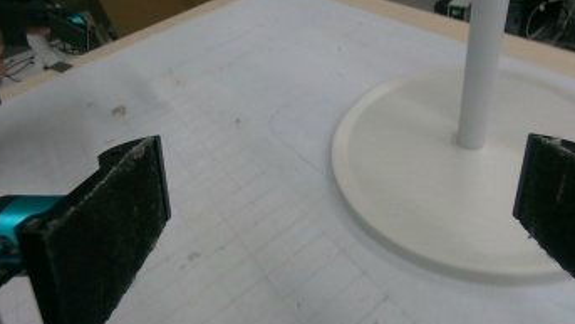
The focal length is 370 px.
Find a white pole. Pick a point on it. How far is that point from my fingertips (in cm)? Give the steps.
Where the fingertips would meet: pixel (330, 154), depth ≈ 11.2 cm
White pole: pixel (486, 41), depth ≈ 21.0 cm
Forward = object depth - fingertip depth = 21.0 - 11.2 = 9.8 cm
Right of the fingertips ≈ 9.8 cm
Down from the fingertips ≈ -6.0 cm
Distance = √(forward² + right² + down²) = √(9.8² + 9.8² + (-6.0)²) = 15.1 cm
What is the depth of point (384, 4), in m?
0.547
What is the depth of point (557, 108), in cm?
27.7
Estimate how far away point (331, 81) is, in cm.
38.3
